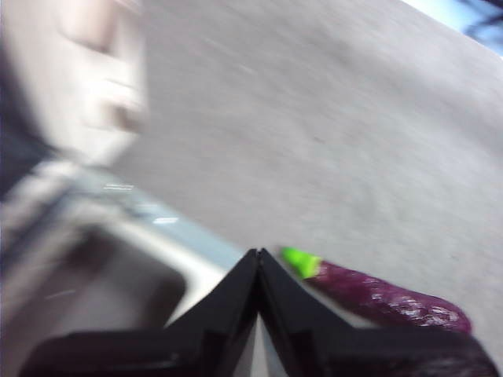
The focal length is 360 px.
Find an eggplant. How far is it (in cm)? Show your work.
Position in the image: (385, 302)
Opposite edges: (298, 272), (470, 331)
Size in the image = √((470 - 298)² + (331 - 272)²) = 182 px
Actual size ≈ 15.5 cm
Depth = focal length × actual size / size in the image = 360 × 15.5 / 182 = 30.7 cm
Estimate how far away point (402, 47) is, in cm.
54.2
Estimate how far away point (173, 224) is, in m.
0.317
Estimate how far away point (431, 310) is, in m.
0.301
